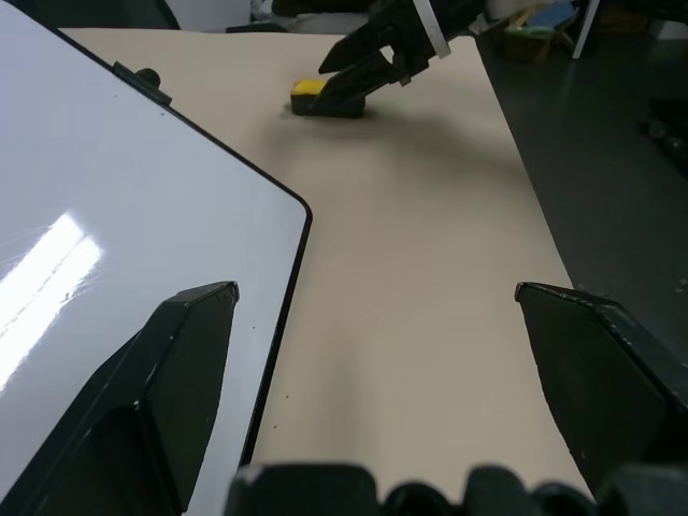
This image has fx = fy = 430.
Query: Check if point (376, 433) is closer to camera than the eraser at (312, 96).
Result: yes
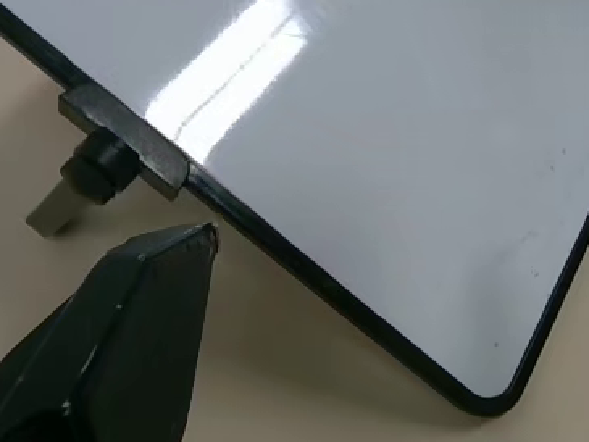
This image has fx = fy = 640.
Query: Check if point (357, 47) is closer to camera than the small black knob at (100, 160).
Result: no
